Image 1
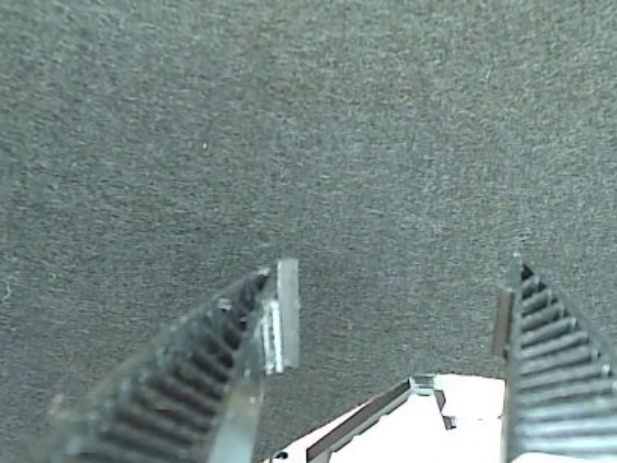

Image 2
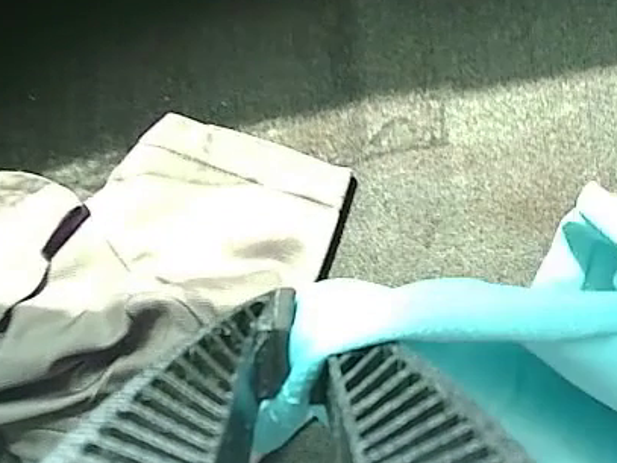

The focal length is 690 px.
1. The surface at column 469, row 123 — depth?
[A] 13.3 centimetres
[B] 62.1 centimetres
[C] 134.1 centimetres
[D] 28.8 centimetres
D
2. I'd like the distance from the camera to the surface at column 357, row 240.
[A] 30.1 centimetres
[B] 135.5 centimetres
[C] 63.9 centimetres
A
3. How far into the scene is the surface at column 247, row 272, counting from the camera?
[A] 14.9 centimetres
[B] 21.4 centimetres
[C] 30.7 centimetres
C
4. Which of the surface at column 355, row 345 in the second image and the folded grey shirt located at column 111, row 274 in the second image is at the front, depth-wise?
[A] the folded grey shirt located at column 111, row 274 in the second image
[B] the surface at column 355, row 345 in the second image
B
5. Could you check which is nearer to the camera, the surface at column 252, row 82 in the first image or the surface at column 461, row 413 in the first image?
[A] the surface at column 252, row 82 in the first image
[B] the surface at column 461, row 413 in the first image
A
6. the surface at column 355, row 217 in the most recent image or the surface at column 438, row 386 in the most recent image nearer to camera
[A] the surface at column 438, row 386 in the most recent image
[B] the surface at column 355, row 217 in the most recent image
A
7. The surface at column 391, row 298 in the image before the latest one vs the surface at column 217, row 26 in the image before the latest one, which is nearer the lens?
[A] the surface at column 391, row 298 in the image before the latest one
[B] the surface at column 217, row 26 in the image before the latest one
B
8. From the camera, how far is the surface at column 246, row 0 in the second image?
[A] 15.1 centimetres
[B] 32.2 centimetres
B
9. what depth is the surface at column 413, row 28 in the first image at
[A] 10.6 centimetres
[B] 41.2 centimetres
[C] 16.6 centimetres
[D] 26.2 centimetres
C
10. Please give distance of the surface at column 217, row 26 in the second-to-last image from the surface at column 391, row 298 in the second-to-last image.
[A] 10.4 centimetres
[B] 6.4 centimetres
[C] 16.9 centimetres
A
